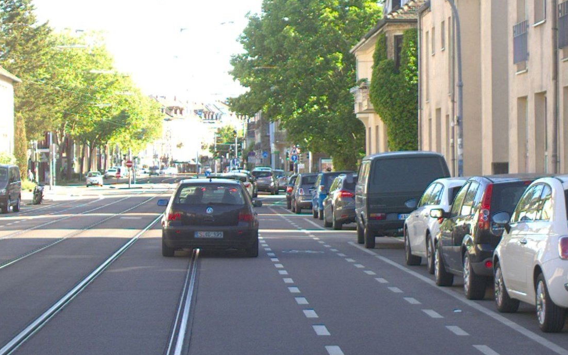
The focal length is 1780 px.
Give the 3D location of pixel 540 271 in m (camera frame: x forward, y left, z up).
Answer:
(17.61, -2.52, -0.92)

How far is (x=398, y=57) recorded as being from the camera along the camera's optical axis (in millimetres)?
66121

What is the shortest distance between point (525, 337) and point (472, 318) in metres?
1.90

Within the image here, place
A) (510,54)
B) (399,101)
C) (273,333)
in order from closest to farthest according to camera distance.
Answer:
(273,333) < (510,54) < (399,101)

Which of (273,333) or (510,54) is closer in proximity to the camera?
(273,333)

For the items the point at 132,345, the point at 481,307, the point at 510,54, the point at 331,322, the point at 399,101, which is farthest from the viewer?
the point at 399,101

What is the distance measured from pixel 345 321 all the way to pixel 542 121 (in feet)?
72.3

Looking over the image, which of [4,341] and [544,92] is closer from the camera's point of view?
[4,341]

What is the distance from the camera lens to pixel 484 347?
1547 cm

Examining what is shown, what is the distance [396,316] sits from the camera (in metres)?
18.5

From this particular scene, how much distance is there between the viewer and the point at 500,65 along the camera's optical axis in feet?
158

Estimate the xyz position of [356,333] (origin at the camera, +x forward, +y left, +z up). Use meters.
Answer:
(16.66, -0.67, -1.45)

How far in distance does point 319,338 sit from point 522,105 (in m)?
31.4

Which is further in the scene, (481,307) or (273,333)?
(481,307)

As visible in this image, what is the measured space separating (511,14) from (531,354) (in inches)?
1280

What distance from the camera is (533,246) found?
59.3ft

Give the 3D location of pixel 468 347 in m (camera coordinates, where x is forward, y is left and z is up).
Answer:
(15.50, -1.60, -1.46)

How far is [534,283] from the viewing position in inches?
711

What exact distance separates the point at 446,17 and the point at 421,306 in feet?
116

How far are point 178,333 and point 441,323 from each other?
2850mm

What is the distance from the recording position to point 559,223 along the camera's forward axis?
56.7ft

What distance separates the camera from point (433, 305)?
19896 mm

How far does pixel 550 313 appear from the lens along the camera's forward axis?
17.1 metres
